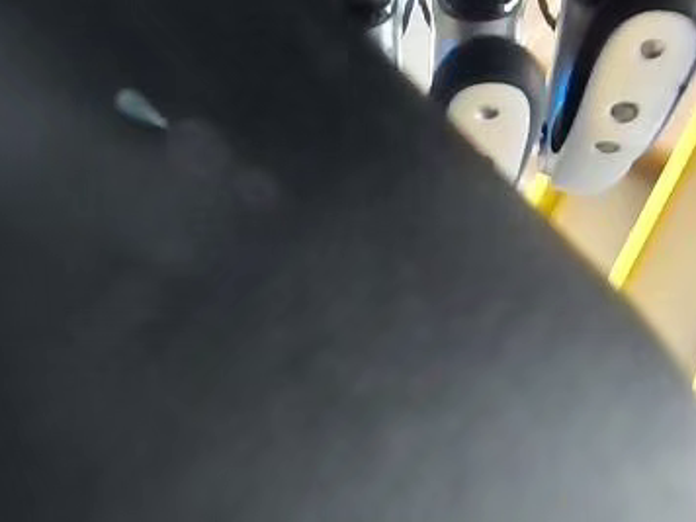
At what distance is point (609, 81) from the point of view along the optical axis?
0.08 meters

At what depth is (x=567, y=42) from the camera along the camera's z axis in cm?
8.3

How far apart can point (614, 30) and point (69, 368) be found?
2.88 inches

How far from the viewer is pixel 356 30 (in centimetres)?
6.1

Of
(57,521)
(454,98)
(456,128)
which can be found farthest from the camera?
(454,98)

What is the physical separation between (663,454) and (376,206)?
0.128 feet

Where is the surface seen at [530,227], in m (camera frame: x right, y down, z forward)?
(0.020, -0.004, 0.062)

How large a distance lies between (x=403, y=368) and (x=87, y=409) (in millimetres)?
25

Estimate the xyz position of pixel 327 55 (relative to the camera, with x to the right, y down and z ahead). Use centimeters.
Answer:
(-0.2, -2.1, 5.9)

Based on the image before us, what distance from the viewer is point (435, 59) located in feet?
0.36

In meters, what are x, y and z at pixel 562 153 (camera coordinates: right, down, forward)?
(0.038, -0.019, 0.099)

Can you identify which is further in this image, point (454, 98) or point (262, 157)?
point (454, 98)

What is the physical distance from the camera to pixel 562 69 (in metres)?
0.09

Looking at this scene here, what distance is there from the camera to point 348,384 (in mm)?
52

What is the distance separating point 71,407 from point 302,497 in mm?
17

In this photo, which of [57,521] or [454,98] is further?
[454,98]

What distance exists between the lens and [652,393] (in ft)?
0.20

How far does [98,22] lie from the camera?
54 mm

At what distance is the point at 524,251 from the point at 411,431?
0.88 inches

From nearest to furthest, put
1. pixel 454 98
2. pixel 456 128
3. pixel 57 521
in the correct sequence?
pixel 57 521
pixel 456 128
pixel 454 98

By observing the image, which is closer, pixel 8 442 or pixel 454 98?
pixel 8 442

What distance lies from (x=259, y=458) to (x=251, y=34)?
0.04 metres

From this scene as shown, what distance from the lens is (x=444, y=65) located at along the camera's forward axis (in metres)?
0.10
